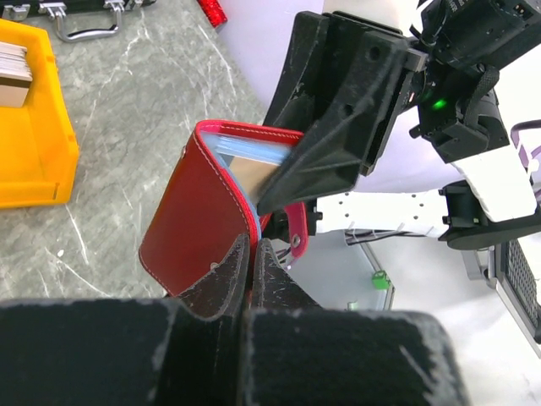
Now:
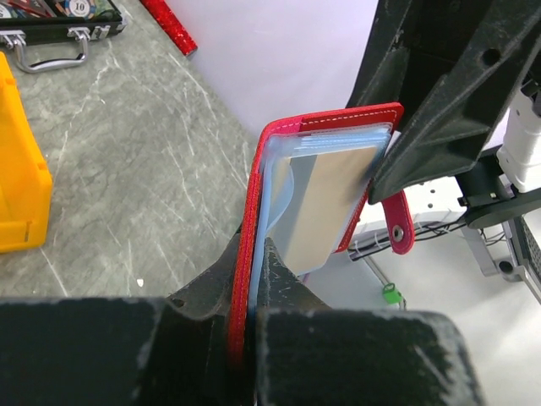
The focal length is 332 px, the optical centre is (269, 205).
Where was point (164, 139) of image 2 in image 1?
[183, 112]
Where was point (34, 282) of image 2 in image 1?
[58, 231]
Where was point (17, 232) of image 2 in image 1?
[47, 190]
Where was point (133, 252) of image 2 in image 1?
[143, 215]
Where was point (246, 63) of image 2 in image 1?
[272, 42]
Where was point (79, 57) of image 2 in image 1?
[112, 28]
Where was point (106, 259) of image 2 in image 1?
[118, 218]
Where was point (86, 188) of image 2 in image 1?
[108, 154]
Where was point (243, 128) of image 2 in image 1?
[260, 106]
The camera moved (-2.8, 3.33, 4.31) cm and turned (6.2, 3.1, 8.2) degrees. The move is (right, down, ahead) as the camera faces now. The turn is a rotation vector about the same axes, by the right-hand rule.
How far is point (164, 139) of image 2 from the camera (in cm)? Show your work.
Match in image 1: (183, 112)
Lens distortion: small
Without the rotation = (183, 112) rotated by (-6.2, -3.1, -8.2) degrees = (156, 163)
Parallax in y = 163 - 139 = 24 px
Pixels from centre = 163 - 205 = -42 px
Depth = (focal length × move down - pixels from centre × move ahead) / parallax = (332 × 3.33 - (-42) × 4.31) / 24 = (1105.56 - (-181.02)) / 24 = 1286.58 / 24 = 53.6 cm
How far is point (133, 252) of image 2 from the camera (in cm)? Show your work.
Match in image 1: (143, 215)
Lens distortion: small
Without the rotation = (143, 215) rotated by (-6.2, -3.1, -8.2) degrees = (126, 272)
Parallax in y = 272 - 252 = 20 px
Pixels from centre = 272 - 205 = 67 px
Depth = (focal length × move down - pixels from centre × move ahead) / parallax = (332 × 3.33 - 67 × 4.31) / 20 = (1105.56 - 288.77) / 20 = 816.79 / 20 = 40.8 cm
